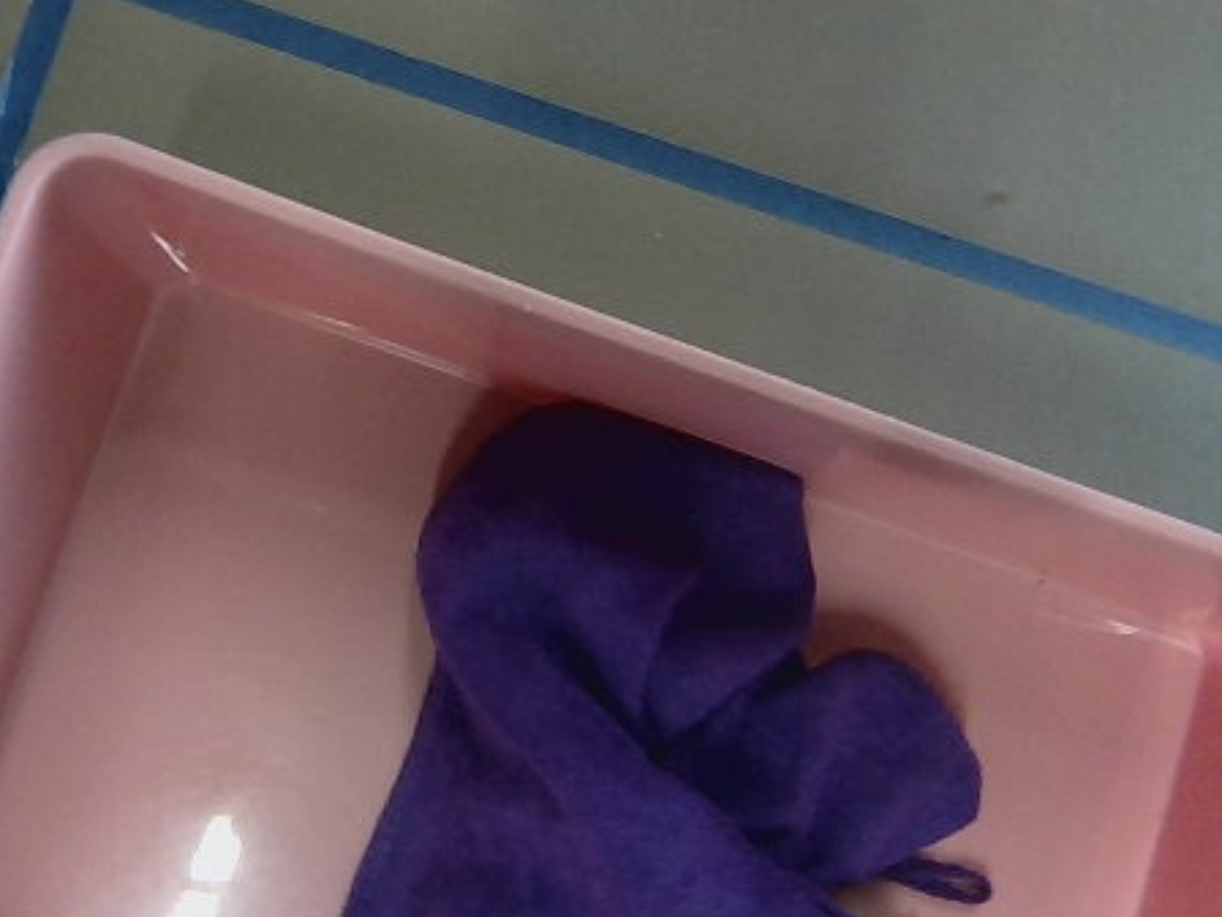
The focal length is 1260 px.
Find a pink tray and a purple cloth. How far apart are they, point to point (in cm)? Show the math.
Pink tray: pixel (115, 717), depth ≈ 31.7 cm
Purple cloth: pixel (635, 798), depth ≈ 27.9 cm
Gap in the image plane ≈ 12.8 cm
Depth gap = 31.7 - 27.9 = 3.8 cm
Distance = √(gap in the image plane² + depth gap²) = √(12.8² + 3.8²) = 13.4 cm
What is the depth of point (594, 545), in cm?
29.1
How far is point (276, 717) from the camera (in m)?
0.322
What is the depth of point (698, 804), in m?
0.283
